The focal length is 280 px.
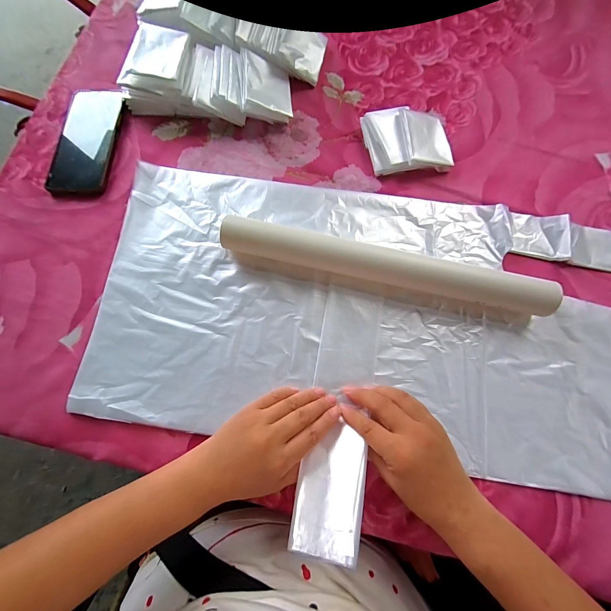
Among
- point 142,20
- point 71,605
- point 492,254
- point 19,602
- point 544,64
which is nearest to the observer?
point 19,602

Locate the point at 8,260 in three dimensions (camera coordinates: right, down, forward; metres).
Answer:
(-0.356, -0.053, 0.338)

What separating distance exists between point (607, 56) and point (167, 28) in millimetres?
616

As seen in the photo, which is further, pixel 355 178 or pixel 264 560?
pixel 355 178

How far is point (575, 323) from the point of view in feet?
1.025

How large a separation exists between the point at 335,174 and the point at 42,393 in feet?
1.399

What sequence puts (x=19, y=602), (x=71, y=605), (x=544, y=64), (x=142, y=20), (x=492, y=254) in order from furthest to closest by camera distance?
(x=544, y=64), (x=142, y=20), (x=492, y=254), (x=71, y=605), (x=19, y=602)

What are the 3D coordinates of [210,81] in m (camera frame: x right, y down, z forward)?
(-0.121, -0.286, 0.360)

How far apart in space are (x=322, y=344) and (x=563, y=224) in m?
0.314

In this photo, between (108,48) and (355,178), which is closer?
(355,178)

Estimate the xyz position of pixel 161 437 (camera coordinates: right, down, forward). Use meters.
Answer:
(-0.151, 0.138, 0.295)

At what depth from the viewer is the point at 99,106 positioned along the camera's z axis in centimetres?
38.0

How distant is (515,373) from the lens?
304 mm

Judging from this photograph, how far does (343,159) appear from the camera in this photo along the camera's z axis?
374 mm

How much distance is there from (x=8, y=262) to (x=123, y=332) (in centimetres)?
17.4

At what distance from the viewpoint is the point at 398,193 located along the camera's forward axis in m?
0.359

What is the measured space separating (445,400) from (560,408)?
0.117 metres

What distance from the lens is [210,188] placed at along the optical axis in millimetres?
358

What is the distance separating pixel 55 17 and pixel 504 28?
6.384 ft

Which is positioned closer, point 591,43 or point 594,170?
point 594,170

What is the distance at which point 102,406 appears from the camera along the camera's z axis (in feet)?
0.976

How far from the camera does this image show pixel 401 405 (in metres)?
0.258

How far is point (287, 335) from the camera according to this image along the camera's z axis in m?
0.315
